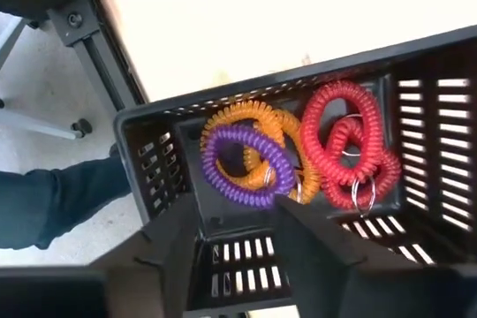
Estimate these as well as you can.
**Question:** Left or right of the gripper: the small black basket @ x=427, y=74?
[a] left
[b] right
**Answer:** [b]

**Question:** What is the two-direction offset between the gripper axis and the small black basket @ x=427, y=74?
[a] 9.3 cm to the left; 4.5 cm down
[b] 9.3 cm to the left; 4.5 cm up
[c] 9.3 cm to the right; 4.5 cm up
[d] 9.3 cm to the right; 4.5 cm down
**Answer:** [c]

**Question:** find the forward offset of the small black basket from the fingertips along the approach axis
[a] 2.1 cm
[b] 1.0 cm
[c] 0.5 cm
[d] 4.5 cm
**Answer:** [d]

